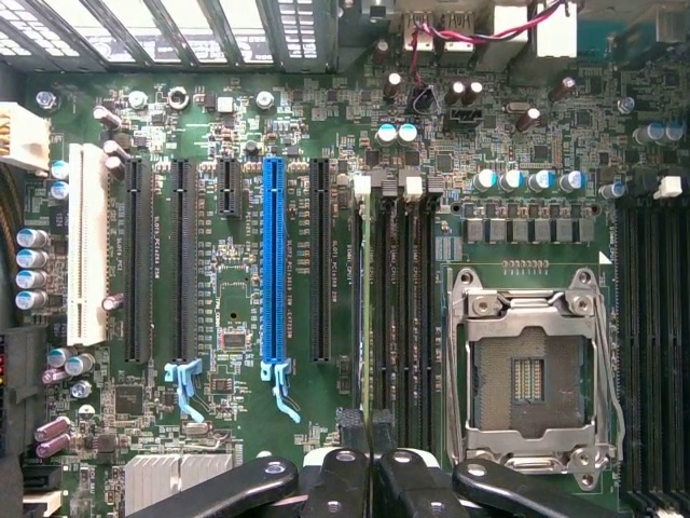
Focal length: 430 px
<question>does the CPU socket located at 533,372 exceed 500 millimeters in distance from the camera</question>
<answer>No</answer>
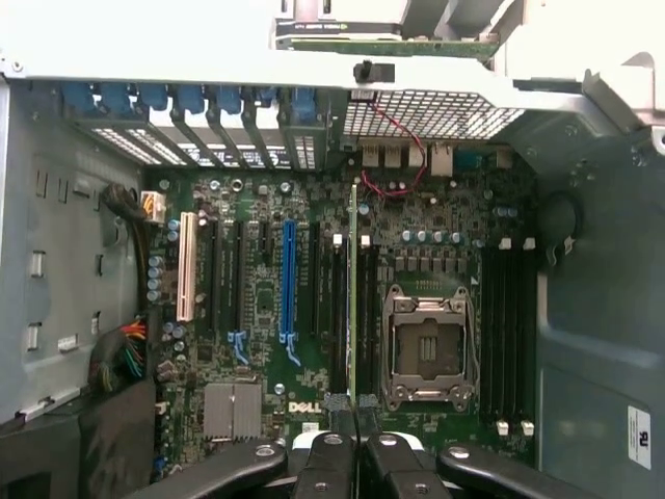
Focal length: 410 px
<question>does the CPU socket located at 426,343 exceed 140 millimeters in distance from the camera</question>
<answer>Yes</answer>
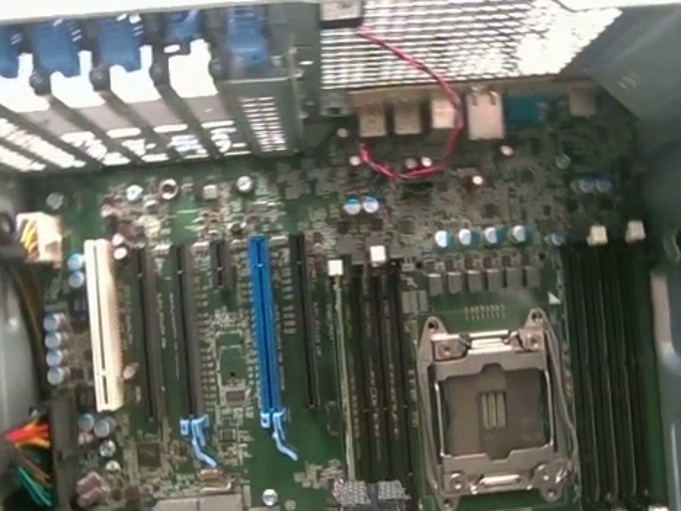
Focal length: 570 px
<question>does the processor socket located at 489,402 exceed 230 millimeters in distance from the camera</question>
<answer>Yes</answer>
